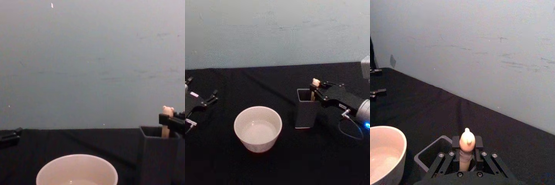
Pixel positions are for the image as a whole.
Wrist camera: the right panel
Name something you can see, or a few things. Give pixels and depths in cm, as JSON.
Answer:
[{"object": "stick", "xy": [466, 143], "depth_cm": 14.3}]

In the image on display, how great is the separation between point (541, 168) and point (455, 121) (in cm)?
23.0

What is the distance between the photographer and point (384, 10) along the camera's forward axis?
665mm

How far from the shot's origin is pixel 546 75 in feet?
1.159

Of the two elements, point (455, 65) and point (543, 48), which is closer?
point (543, 48)

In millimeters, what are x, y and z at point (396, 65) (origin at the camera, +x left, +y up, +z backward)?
(347, 141, -787)

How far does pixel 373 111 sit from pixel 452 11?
39.4cm

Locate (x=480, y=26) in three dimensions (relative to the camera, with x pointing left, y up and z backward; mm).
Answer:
(-48, 179, -410)

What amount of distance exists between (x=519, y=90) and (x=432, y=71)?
1.166 ft

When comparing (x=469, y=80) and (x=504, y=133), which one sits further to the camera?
(x=469, y=80)

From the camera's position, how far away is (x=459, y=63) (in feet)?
1.668

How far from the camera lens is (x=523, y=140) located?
369mm

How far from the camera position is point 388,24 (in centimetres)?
68.8

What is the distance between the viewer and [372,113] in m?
0.468

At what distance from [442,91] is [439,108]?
117 mm

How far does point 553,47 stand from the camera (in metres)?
0.324

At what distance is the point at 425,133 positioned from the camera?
392mm

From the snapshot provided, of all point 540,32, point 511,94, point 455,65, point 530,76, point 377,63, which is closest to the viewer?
point 540,32
